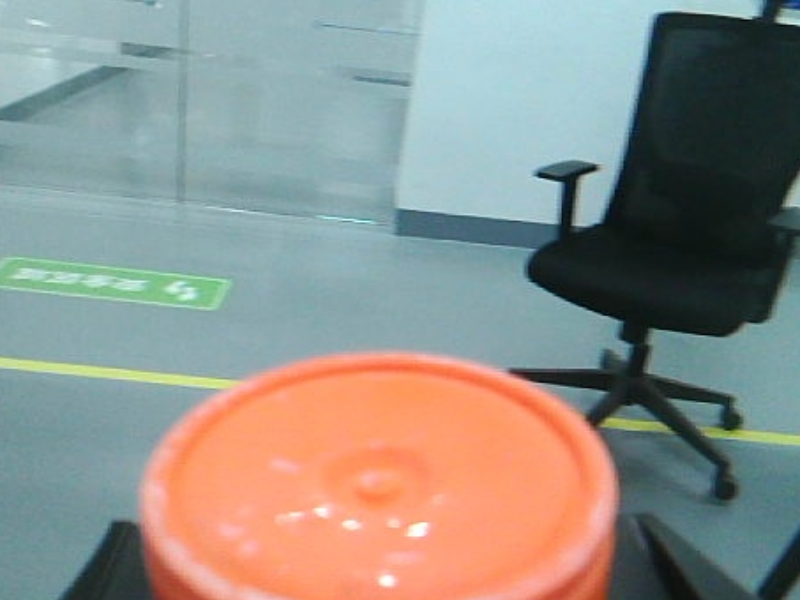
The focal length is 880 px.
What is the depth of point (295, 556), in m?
0.074
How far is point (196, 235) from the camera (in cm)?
320.5
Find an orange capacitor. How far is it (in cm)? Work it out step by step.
Pixel: (380, 560)
Edge pixels: (149, 571), (610, 571)
Apparent span = 610 − 149 = 461 px
True span ≈ 4.0 cm
Depth = focal length × true span / apparent span = 880 × 4.0 / 461 = 7.6 cm
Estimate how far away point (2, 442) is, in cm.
188.9
